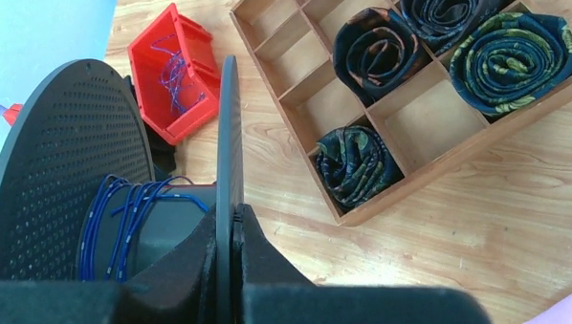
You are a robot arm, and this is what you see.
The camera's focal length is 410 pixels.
Q: distance between the point at (419, 85) and the point at (553, 250)? Measure in mm. Return JSON.
Answer: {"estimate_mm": 195}
Camera distance of the point at (553, 250)? Measure in mm. Return JSON.
Answer: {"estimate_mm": 382}
I want to know how far the point at (178, 20) is from the camera. Measure in mm. Return JSON.
Answer: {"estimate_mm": 597}
Is the point at (462, 69) less than 900 millimetres out from the lens? Return JSON.
Answer: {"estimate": true}
Is the distance from the camera to the point at (193, 59) greater than the distance to the point at (488, 200)? Return JSON.
Answer: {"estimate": true}
